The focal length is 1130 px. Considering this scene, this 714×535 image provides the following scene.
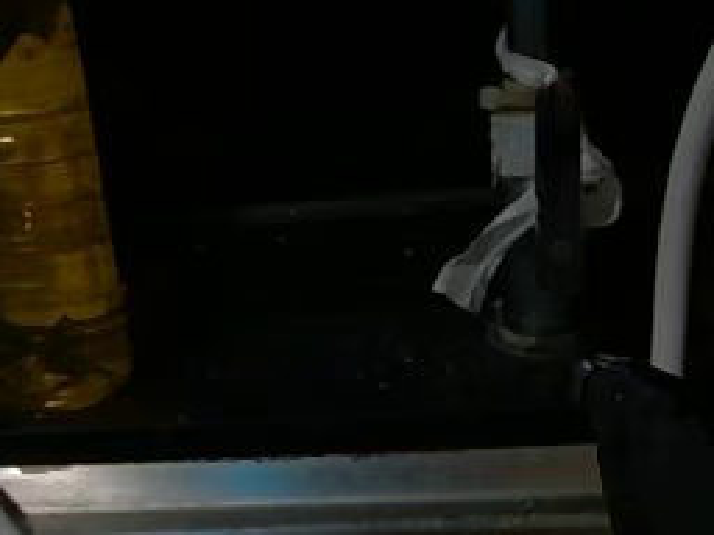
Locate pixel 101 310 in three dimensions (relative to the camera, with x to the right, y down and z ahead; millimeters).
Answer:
(-103, 17, 441)

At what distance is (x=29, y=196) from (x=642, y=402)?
0.36 meters

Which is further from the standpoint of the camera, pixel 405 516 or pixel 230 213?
pixel 230 213

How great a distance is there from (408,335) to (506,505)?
88 millimetres

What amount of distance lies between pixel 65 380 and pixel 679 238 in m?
0.24

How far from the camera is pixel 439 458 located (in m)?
0.42

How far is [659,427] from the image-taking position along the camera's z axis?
0.322 feet

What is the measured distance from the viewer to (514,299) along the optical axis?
429 mm

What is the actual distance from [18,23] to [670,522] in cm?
35.5

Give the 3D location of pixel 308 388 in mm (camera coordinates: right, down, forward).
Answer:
(-21, 47, 447)

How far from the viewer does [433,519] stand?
0.41 metres

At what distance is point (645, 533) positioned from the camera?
0.328 feet

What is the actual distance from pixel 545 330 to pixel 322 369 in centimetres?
8.8

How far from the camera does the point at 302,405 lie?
43.7 centimetres

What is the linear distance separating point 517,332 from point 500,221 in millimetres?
67

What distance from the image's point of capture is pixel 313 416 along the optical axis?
0.43 meters

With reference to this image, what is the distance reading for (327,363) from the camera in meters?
0.46

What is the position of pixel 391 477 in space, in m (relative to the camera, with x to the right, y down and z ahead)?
(0.011, 0.075, 0.415)

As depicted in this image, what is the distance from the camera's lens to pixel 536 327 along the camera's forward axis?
17.38 inches
